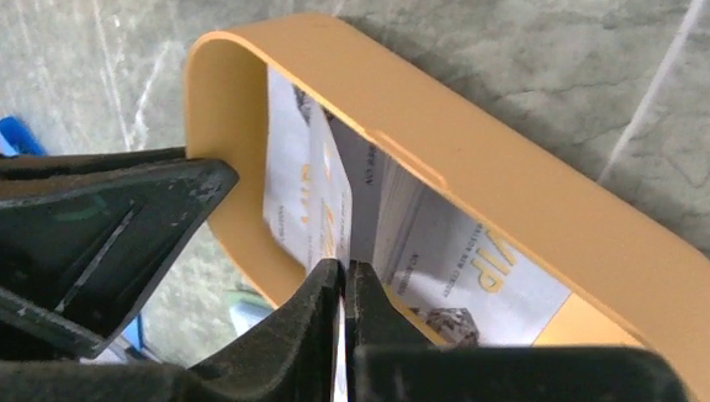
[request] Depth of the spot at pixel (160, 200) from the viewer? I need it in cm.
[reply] 20.2 cm
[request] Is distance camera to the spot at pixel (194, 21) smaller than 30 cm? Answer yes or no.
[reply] yes
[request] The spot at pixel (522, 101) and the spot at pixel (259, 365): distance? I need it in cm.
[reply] 10.7 cm
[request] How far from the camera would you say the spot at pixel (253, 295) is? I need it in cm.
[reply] 32.4 cm
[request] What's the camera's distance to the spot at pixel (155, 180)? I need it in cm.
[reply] 19.8 cm
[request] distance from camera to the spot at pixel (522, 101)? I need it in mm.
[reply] 148 mm
